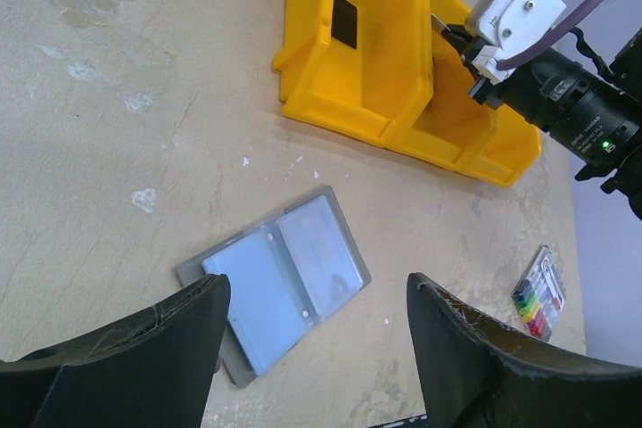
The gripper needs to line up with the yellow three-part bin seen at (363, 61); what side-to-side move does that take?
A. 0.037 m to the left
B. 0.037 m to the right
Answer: B. 0.037 m to the right
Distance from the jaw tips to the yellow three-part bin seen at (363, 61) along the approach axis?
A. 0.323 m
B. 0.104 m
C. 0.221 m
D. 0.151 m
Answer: A. 0.323 m
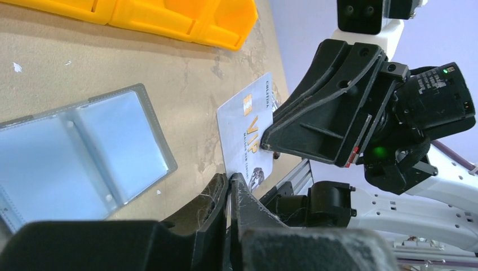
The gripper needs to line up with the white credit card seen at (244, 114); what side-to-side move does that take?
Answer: 0.009 m to the right
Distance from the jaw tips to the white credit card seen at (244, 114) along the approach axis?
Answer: 0.020 m
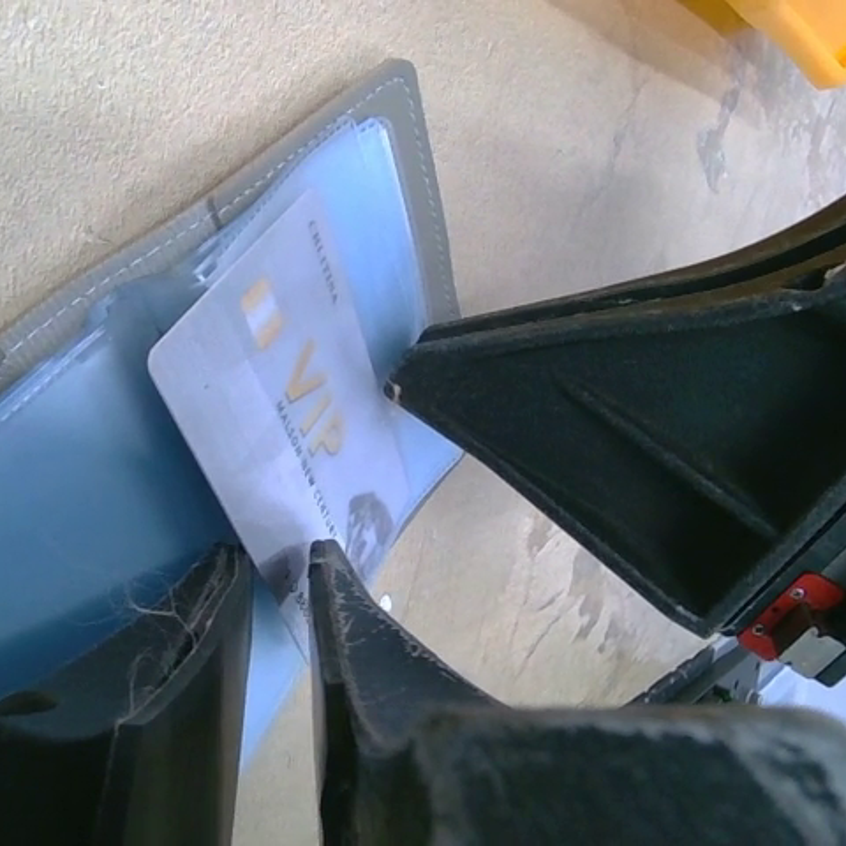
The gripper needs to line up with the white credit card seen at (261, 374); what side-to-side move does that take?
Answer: 0.002 m to the left
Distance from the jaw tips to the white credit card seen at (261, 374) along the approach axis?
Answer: 0.017 m
